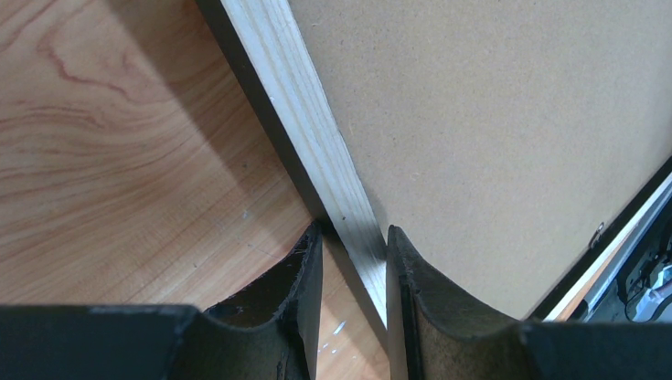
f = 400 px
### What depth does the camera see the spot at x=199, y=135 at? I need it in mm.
Approx. 141mm

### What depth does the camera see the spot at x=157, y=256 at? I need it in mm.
Approx. 145mm

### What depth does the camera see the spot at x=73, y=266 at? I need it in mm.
Approx. 132mm

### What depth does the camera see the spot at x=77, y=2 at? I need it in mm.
Approx. 114mm

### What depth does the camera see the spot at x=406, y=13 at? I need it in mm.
Approx. 125mm

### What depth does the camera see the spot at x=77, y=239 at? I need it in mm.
Approx. 130mm

